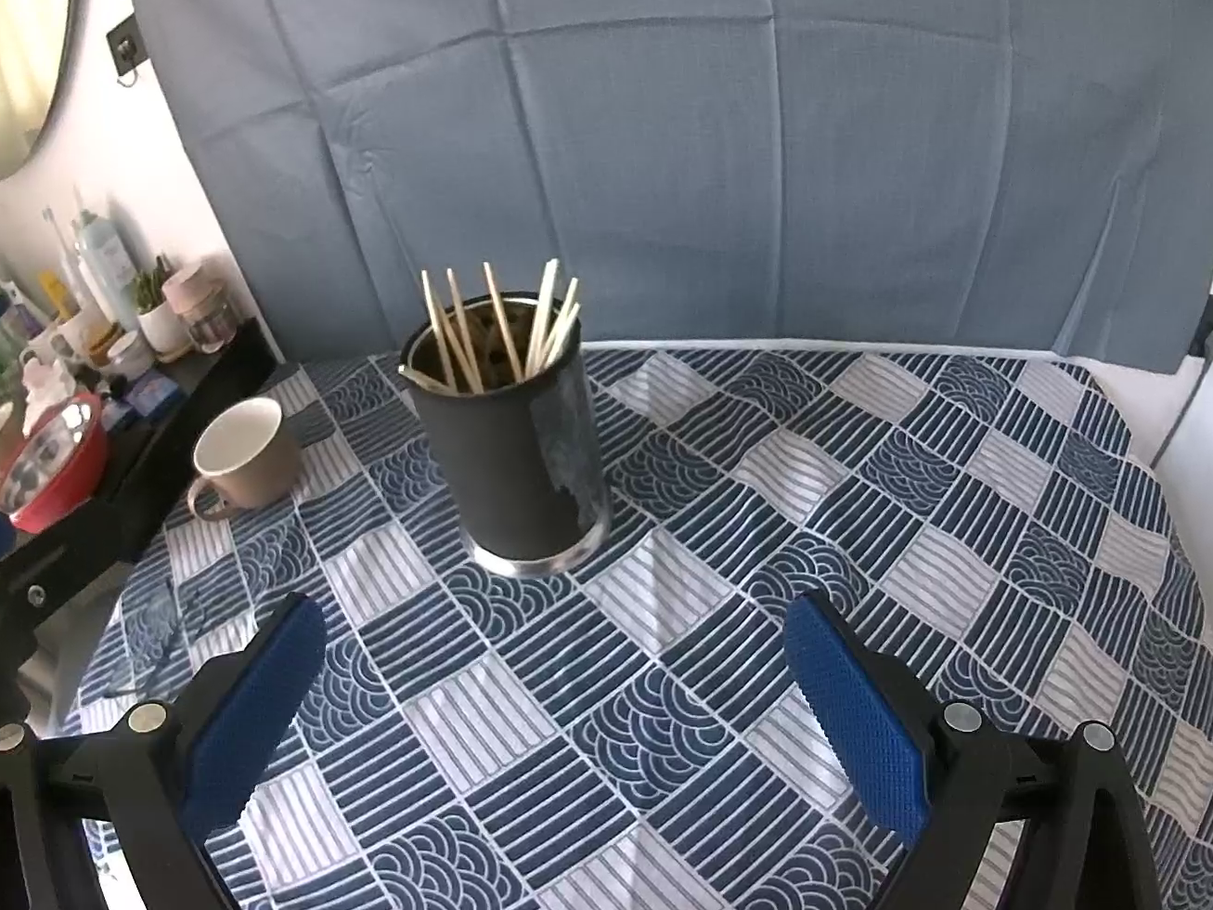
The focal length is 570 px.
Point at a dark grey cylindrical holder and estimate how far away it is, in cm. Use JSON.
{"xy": [514, 453], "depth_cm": 32.6}
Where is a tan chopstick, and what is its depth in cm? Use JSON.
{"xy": [437, 328], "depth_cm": 35.7}
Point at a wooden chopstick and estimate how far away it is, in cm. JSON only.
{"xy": [499, 306], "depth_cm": 36.6}
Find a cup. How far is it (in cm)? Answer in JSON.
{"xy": [231, 441], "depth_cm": 49.5}
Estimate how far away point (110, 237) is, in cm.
54.6
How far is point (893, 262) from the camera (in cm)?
43.7
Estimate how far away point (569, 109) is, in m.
0.408
